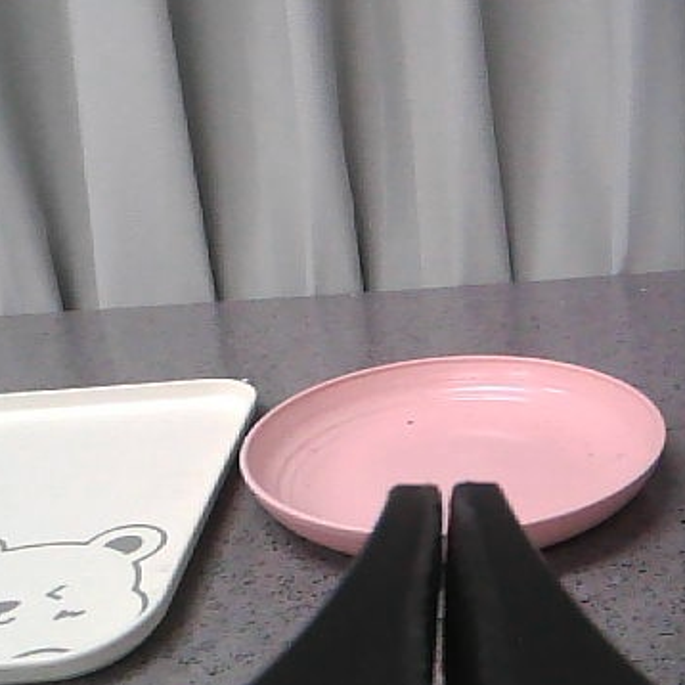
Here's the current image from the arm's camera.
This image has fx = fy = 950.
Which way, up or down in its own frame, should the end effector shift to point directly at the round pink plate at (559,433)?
Down.
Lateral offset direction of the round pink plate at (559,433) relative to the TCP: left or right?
Right.
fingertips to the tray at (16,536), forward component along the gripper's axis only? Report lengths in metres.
About 0.268 m.
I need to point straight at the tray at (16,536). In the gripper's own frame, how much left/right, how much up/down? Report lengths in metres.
Left: 0.191 m, down: 0.176 m.
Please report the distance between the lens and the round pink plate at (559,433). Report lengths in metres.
About 0.490 m.
